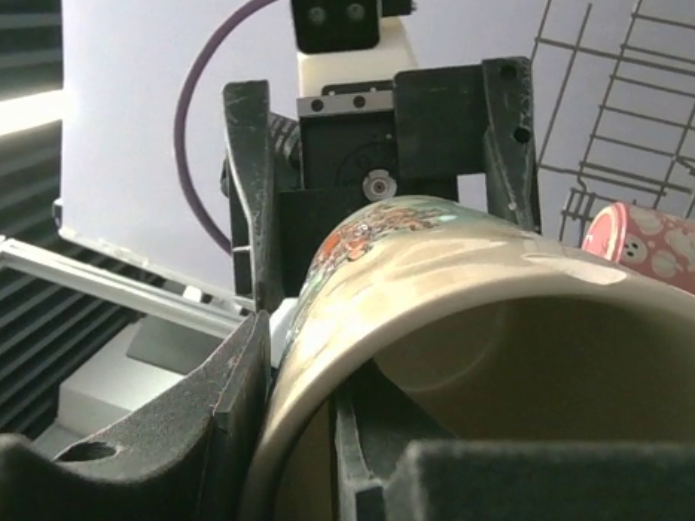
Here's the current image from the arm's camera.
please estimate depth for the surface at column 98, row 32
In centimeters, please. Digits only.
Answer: 87.0
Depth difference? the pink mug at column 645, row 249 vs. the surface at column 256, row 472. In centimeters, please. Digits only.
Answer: 38.8
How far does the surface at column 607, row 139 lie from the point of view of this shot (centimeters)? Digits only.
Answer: 65.2
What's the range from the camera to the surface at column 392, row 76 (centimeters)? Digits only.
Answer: 31.0
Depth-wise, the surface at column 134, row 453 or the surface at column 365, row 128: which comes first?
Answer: surface at column 134, row 453
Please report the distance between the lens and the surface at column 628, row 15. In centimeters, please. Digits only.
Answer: 60.6
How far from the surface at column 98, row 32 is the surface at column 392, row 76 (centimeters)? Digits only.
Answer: 70.7
